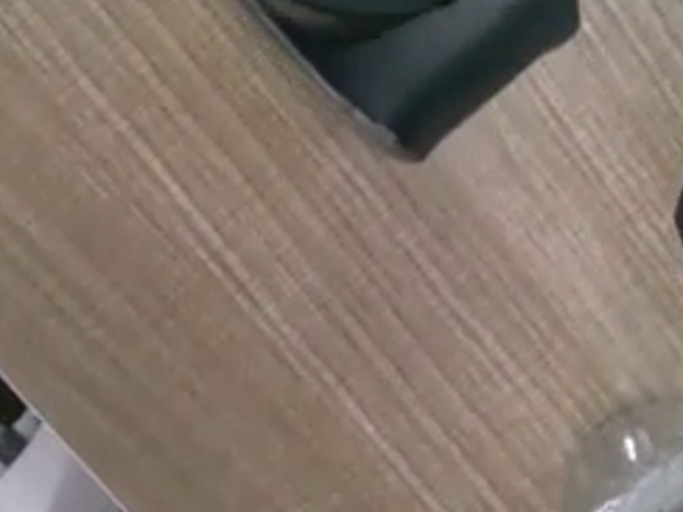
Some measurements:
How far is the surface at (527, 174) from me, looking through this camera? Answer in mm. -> 226mm
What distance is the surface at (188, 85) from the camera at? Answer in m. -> 0.216m
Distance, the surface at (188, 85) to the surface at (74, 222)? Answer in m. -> 0.044m
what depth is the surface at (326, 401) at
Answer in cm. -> 23.5cm
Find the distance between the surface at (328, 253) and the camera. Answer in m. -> 0.227m
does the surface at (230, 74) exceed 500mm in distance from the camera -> no
